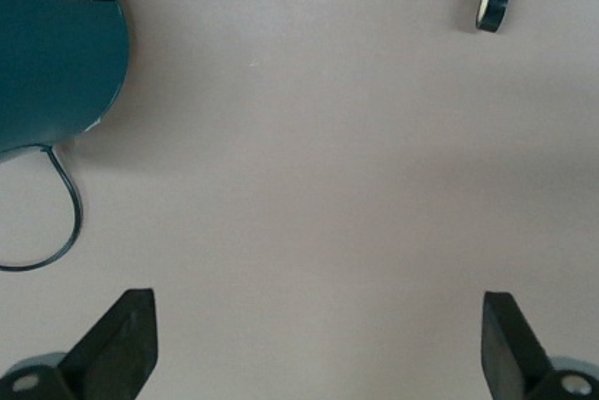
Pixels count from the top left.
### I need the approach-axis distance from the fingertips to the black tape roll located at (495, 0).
About 39.3 centimetres along the axis.

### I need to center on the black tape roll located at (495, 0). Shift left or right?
That's right.

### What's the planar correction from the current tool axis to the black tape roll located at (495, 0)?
It's 14.7 centimetres right and 14.3 centimetres up.

